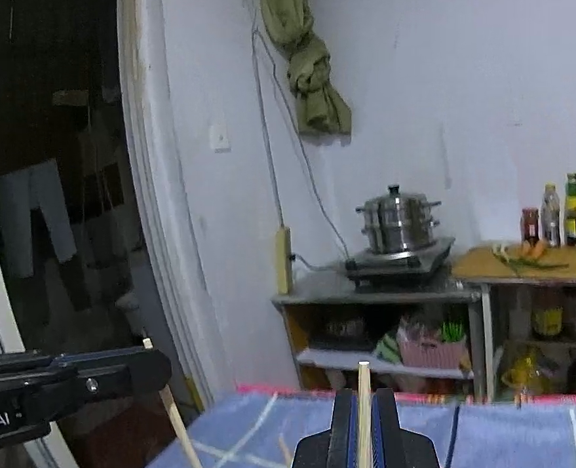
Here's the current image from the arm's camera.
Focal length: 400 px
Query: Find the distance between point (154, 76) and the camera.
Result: Roughly 119.9 cm.
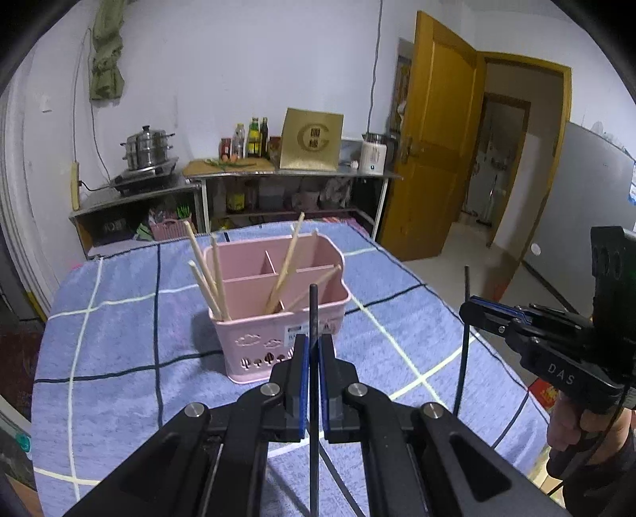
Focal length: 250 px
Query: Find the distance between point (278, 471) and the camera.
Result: Roughly 19.1 cm.
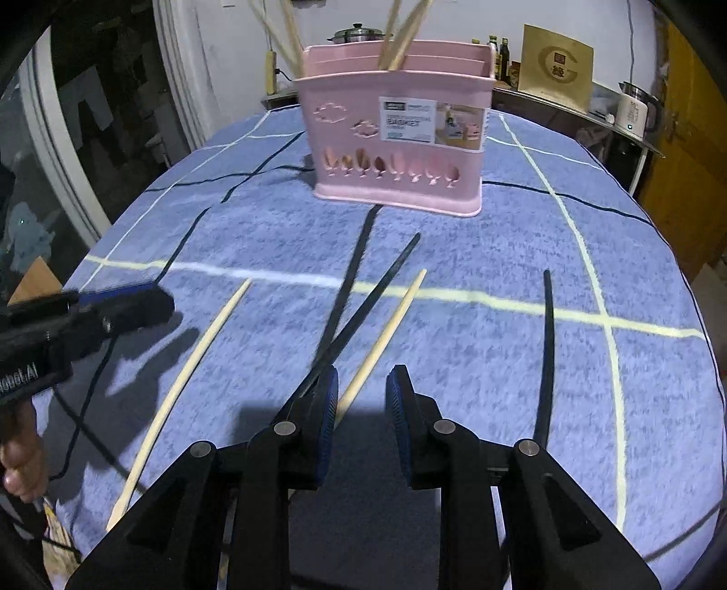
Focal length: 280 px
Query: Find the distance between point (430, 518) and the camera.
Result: Roughly 8.4 cm.
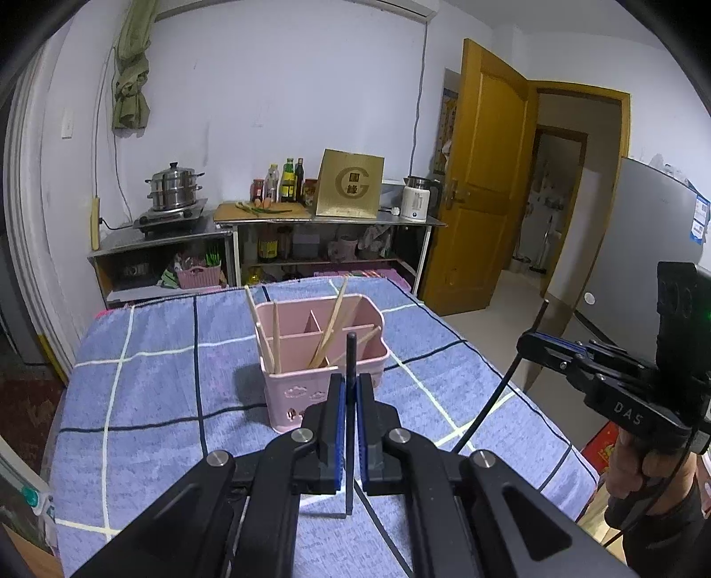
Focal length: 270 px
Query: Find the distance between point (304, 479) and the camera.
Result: Roughly 6.7 cm.
